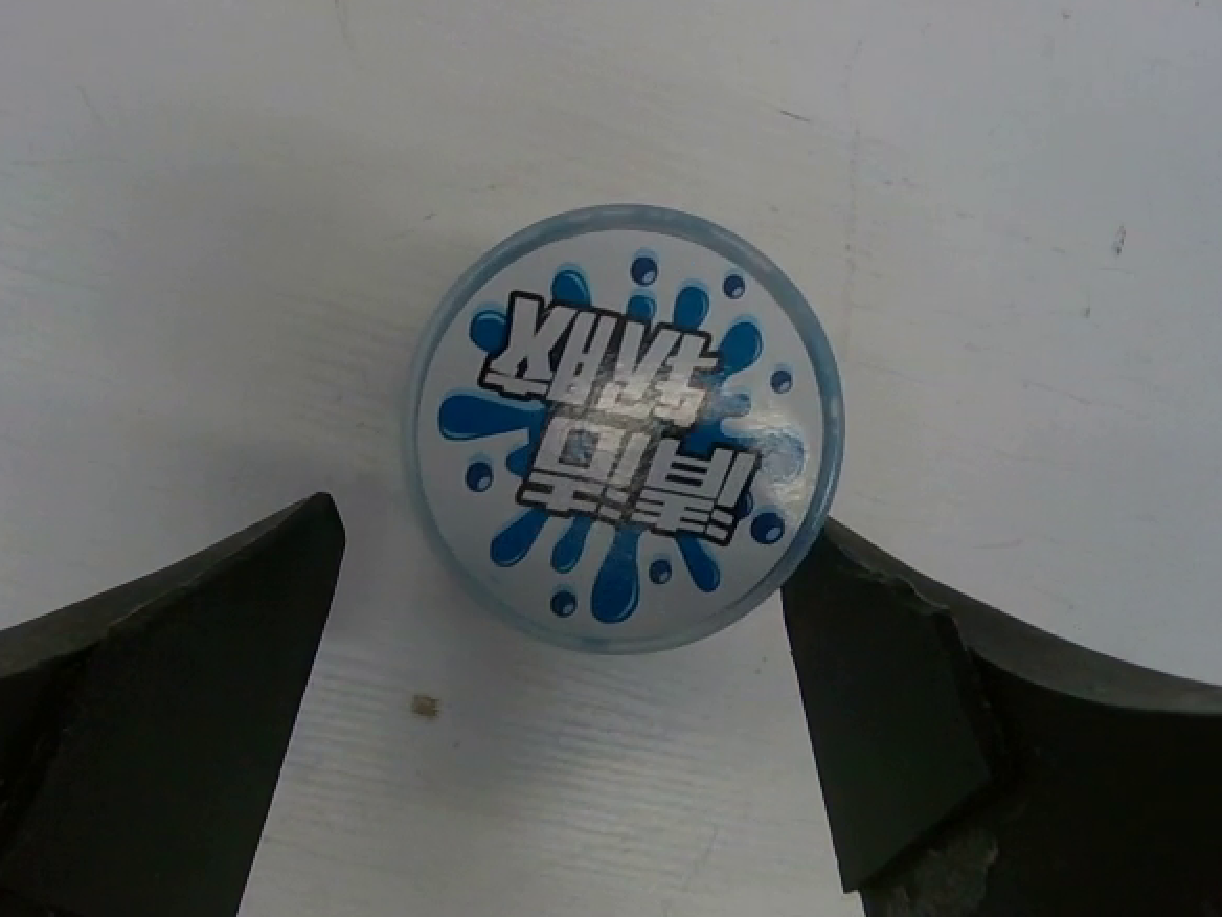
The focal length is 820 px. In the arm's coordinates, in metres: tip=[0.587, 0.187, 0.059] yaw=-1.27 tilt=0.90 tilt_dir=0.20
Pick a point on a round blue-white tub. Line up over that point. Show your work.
Round blue-white tub: at (626, 426)
Spot straight below the gripper: (555, 520)
Offset right in the image ≈ 0.006 m
Offset up in the image ≈ 0.017 m
Image right, in the arm's axes = (cos(yaw), sin(yaw)) = (cos(-1.27), sin(-1.27)) = (0.296, -0.955)
Image up, in the arm's axes = (-sin(yaw), cos(yaw)) = (0.955, 0.296)
Move = offset right * image right + offset up * image up = 0.006 * (0.296, -0.955) + 0.017 * (0.955, 0.296) = (0.018, -0.001) m
Target = tip + move = (0.587, 0.187) + (0.018, -0.001) = (0.605, 0.186) m
Distance to move = sqrt(0.018^2 + (-0.001)^2) = 0.018 m
Lined up before the move (within 0.02 m)? 0.018 < 0.02, so yes
